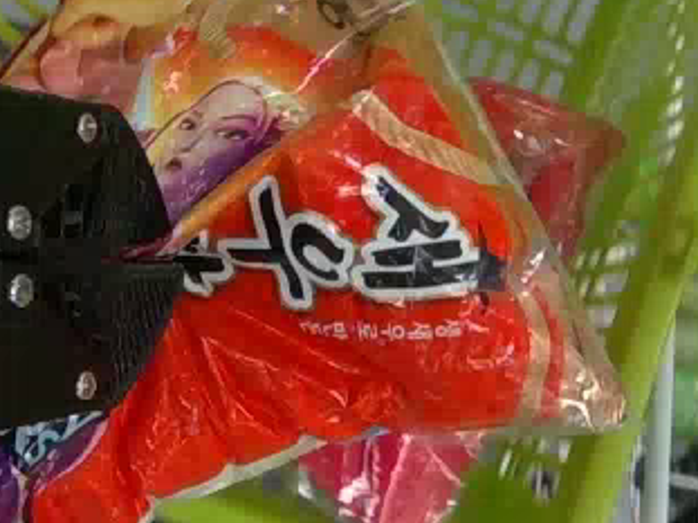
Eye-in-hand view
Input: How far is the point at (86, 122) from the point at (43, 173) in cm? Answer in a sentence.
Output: The distance from the point at (86, 122) to the point at (43, 173) is 1.3 cm.
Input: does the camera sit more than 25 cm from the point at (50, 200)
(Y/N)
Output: N.
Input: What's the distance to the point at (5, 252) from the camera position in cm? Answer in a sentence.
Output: The estimated depth of the point at (5, 252) from the camera is 13.4 cm.
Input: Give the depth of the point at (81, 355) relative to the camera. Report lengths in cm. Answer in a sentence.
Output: The point at (81, 355) lies at roughly 15.1 cm from the camera.
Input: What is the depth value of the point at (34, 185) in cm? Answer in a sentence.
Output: Measured from the camera, the point at (34, 185) is 13.9 cm away.
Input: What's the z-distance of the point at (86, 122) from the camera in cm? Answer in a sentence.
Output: The camera depth at the point at (86, 122) is 14.9 cm.
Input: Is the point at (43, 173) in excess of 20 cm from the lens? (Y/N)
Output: N.
